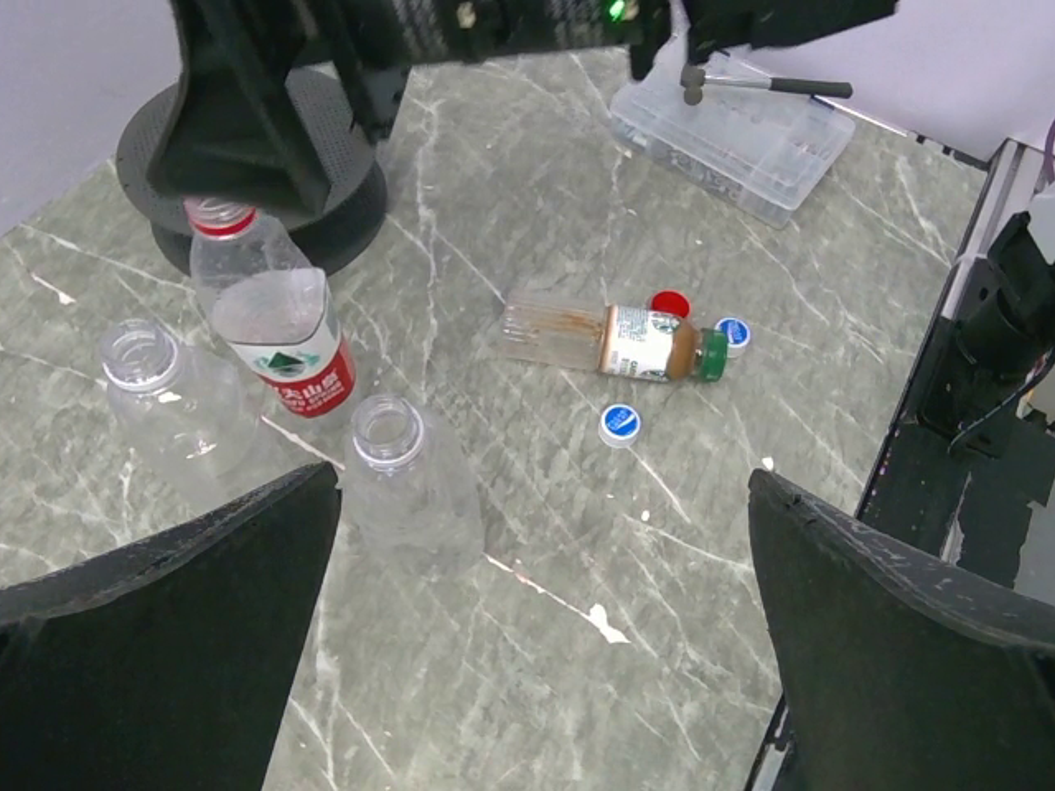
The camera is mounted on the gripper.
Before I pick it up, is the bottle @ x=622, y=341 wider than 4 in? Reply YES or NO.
NO

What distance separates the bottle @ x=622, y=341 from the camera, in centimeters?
The range from the camera to the bottle @ x=622, y=341 is 52.7 cm.

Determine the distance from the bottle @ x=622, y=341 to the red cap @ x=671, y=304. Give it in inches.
The Euclidean distance from the bottle @ x=622, y=341 to the red cap @ x=671, y=304 measures 3.5 in.

